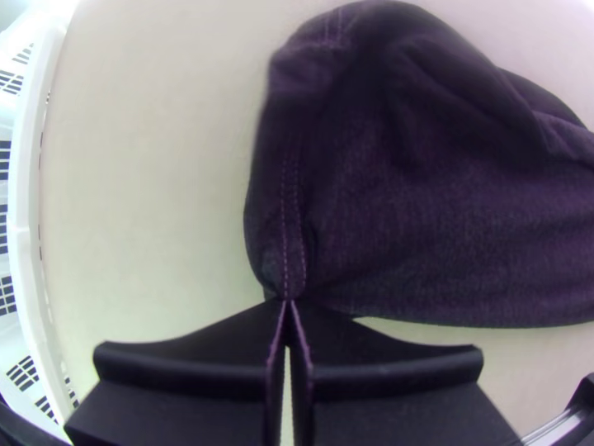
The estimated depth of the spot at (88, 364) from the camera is seventeen centimetres.
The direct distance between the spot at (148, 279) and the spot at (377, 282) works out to thirteen centimetres.
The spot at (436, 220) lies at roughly thirteen centimetres from the camera.
